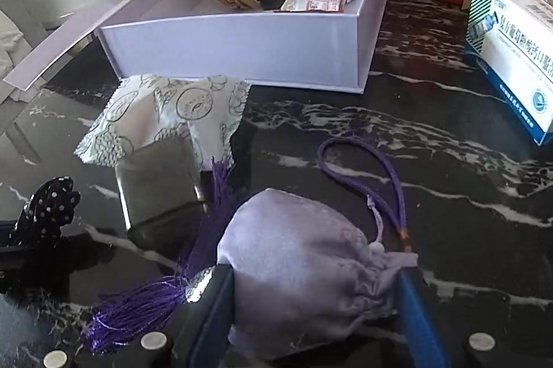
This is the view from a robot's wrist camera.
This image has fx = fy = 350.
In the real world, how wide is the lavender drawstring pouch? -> 0.061 metres
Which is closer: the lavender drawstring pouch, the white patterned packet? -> the lavender drawstring pouch
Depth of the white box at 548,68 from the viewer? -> 0.173 metres
